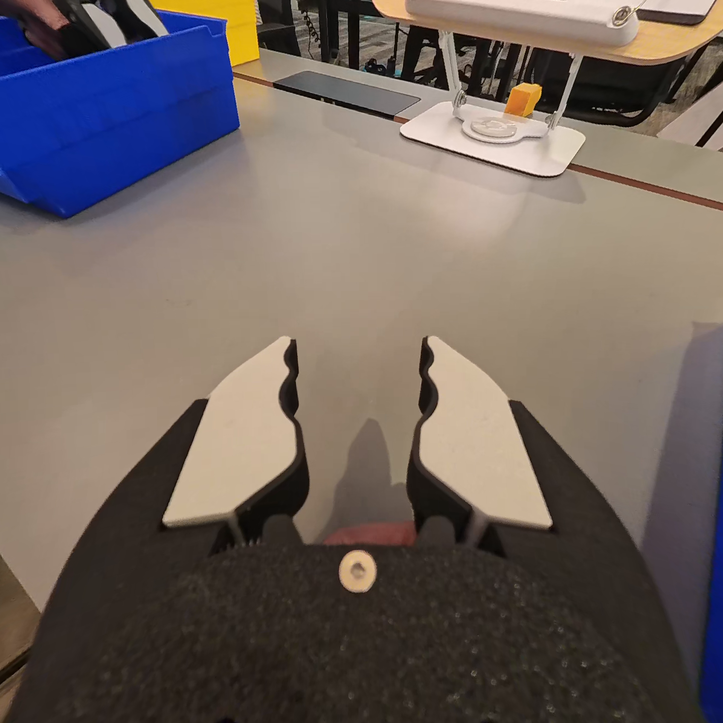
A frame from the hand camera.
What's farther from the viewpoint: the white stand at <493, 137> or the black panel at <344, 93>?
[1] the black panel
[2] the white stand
[1]
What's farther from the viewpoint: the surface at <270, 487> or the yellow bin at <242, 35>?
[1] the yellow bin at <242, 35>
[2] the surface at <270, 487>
[1]
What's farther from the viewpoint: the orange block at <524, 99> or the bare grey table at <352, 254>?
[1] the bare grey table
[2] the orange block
[2]
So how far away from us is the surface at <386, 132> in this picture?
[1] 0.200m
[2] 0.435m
[2]
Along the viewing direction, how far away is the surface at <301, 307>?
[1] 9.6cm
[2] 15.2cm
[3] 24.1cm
[3]
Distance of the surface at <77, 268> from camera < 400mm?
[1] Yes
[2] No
[1]
